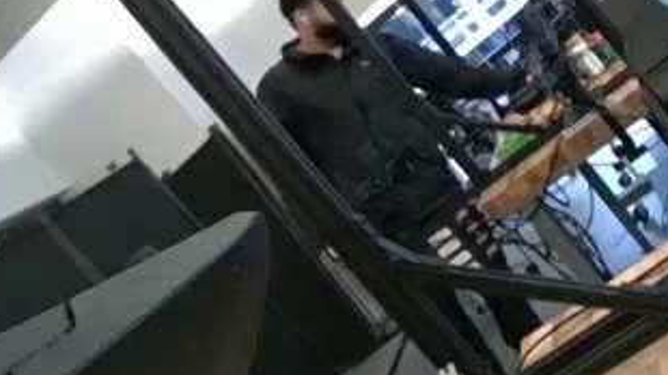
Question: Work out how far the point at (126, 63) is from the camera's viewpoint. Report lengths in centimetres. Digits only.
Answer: 376.3

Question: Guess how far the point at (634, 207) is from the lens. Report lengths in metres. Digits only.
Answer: 2.466

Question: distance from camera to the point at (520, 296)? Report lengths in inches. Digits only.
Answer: 28.5

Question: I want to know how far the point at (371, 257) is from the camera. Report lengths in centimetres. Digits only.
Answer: 75.8

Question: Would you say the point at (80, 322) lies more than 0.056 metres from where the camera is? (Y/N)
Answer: Y.

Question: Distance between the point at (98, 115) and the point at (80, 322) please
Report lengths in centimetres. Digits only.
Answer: 401.0

